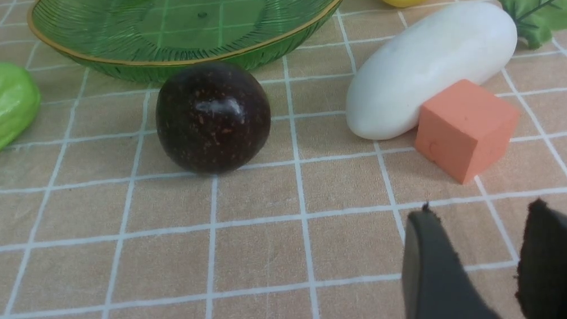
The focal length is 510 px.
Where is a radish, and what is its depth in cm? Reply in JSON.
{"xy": [457, 45], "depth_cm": 28.0}
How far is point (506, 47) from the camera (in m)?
0.303
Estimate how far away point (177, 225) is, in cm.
27.4
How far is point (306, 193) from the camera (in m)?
0.283
